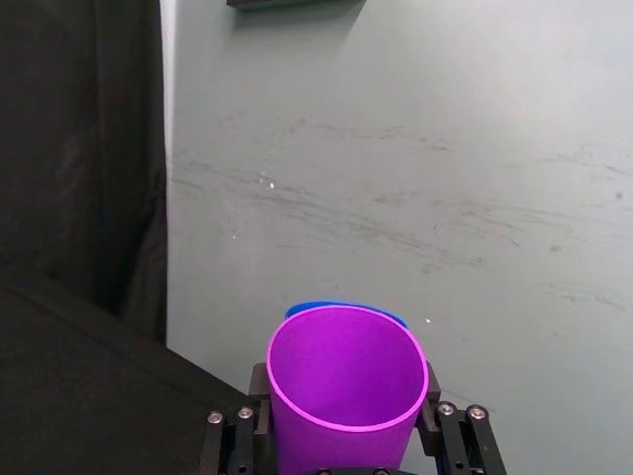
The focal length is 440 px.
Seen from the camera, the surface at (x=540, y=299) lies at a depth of 523 millimeters.
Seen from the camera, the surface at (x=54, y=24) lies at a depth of 722 millimeters.
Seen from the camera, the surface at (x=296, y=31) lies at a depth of 701 millimeters.
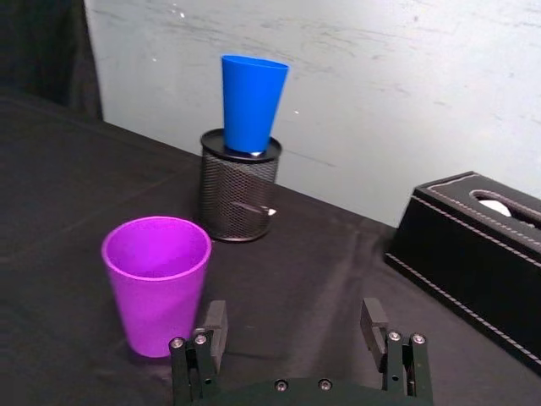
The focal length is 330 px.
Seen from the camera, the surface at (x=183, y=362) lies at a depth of 131 millimeters.
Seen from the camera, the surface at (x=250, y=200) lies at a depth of 336 millimeters.
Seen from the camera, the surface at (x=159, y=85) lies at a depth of 869 millimeters.
